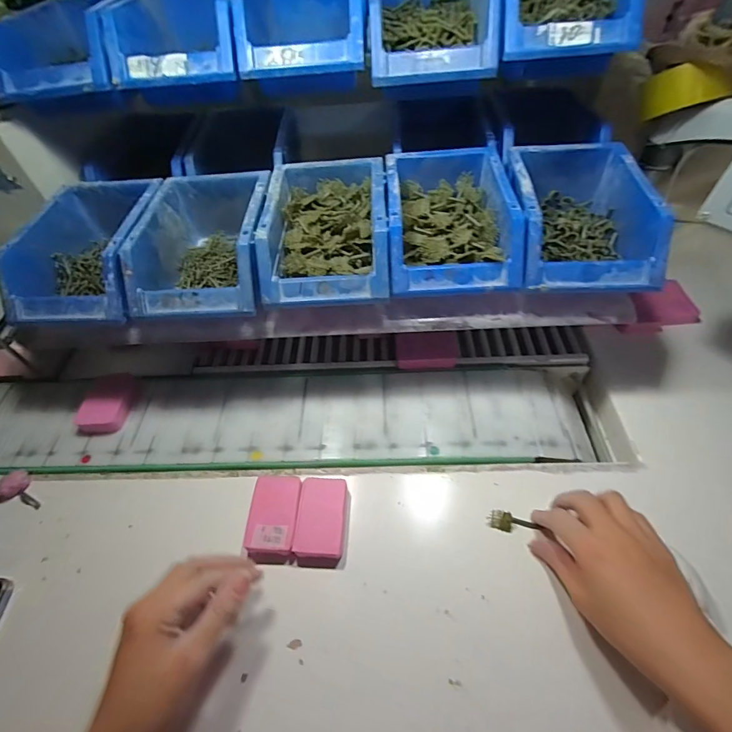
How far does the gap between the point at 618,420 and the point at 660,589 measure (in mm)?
213

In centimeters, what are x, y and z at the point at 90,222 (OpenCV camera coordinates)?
(-33.1, -17.3, 48.2)

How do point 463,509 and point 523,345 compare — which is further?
point 523,345

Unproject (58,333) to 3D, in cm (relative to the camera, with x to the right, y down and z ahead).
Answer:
(-40.1, -4.3, 52.2)

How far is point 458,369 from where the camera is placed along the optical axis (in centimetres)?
48.6

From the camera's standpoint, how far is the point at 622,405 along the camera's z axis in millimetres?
451

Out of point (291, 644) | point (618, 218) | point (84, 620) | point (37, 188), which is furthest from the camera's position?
point (37, 188)

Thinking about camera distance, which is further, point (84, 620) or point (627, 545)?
point (84, 620)

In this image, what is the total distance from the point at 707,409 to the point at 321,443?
0.427 m

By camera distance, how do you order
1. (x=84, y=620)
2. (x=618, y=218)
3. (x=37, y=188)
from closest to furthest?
(x=84, y=620), (x=618, y=218), (x=37, y=188)

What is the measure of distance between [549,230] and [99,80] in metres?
0.479

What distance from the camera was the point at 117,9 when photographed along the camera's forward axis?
15.60 inches

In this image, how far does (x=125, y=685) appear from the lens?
253 mm

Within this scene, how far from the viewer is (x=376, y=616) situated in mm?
342

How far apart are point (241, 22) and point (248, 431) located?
405mm

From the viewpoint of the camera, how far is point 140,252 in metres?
0.384

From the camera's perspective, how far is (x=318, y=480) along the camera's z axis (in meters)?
0.401

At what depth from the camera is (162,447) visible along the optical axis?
447 millimetres

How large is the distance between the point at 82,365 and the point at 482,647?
57.2 cm

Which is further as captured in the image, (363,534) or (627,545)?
(363,534)

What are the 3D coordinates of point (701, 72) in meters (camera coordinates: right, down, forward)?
(0.379, -0.331, 0.451)

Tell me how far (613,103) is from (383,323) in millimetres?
512

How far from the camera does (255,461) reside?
1.406ft
